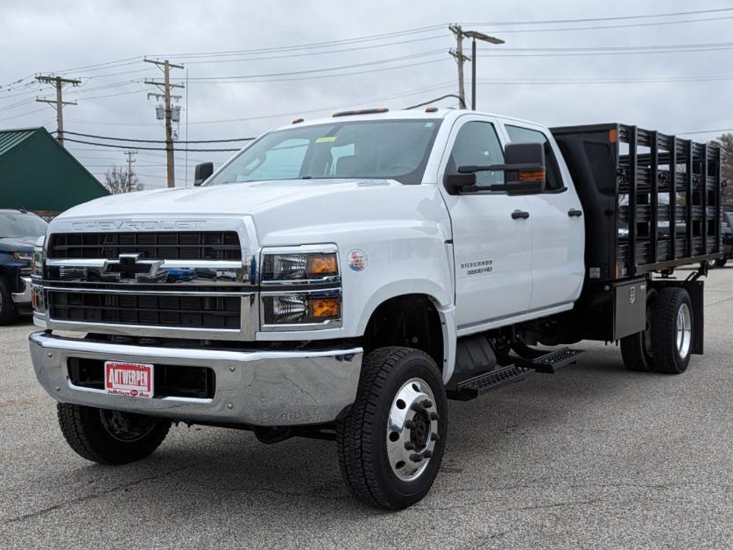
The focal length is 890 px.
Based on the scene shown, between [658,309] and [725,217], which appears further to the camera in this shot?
[725,217]

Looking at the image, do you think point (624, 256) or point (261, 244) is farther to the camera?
point (624, 256)

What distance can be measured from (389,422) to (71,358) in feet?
5.41

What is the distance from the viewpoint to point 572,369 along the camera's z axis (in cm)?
876

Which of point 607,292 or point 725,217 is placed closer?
point 607,292

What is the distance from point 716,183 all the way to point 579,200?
10.3 ft

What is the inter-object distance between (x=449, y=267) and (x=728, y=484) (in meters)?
1.91

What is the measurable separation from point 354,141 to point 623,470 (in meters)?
2.55

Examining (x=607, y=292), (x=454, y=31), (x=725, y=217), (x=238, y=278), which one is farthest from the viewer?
(x=454, y=31)

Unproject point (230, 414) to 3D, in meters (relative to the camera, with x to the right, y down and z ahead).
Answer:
(-0.62, 0.63, 4.04)

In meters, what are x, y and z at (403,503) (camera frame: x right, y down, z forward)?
(0.18, 1.13, 4.40)

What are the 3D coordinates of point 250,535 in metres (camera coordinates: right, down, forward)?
(-0.54, 1.22, 4.16)

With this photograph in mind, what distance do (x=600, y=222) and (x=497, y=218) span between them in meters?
1.78

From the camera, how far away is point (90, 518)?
4.44 metres

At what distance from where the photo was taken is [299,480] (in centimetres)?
503

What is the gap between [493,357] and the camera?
5.78m

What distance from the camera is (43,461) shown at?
18.0 ft

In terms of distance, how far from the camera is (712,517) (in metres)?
4.29

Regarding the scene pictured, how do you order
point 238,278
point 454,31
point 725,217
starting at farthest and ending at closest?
point 454,31 > point 725,217 > point 238,278

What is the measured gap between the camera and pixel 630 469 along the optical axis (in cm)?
513

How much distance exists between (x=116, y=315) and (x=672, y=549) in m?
2.81

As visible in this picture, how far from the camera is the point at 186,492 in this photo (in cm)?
483

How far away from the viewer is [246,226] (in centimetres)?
403
